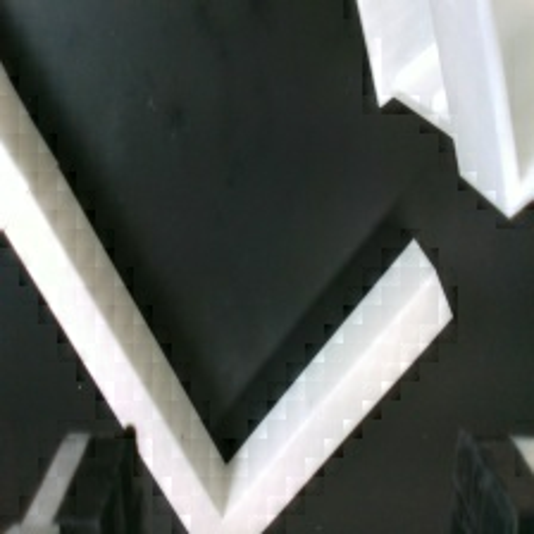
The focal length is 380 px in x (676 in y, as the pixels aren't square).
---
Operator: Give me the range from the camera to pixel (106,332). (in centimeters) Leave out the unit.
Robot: 20.7
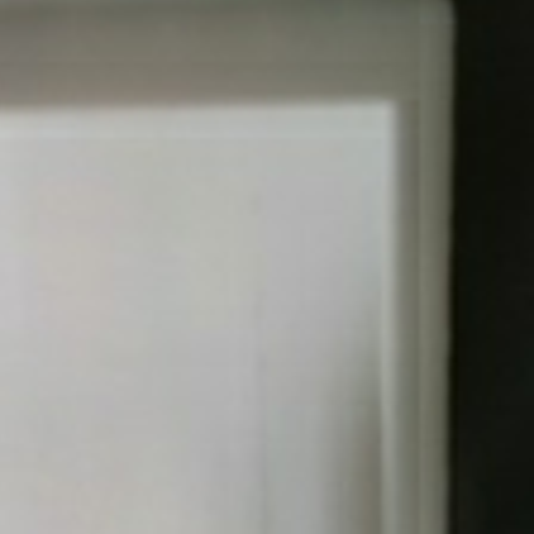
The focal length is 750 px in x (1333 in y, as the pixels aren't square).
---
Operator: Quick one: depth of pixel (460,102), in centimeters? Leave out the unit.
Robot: 17.3
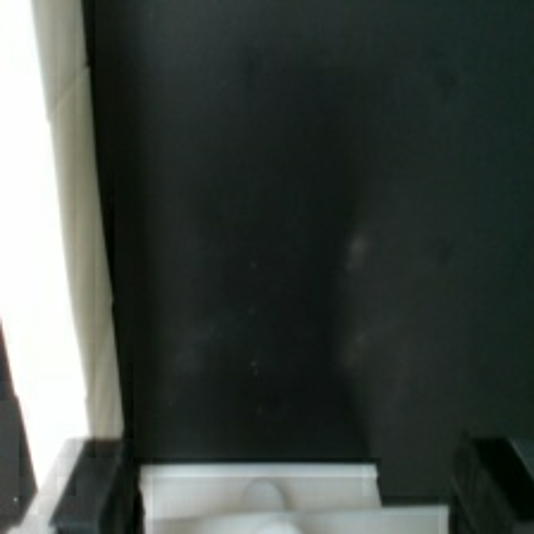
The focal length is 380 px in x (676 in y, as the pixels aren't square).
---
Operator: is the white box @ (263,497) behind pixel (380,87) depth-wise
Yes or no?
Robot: yes
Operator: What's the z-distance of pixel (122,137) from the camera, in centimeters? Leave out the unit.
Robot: 12.7
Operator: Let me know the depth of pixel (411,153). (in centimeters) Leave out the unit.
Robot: 13.6
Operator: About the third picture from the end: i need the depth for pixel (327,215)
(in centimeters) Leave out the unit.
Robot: 22.9
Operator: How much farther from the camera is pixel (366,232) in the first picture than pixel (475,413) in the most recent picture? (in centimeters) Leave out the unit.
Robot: 5.5
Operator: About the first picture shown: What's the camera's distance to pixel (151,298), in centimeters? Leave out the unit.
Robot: 23.5
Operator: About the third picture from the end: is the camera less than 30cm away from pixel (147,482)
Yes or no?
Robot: yes
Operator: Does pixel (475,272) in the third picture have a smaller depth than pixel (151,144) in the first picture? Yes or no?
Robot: yes
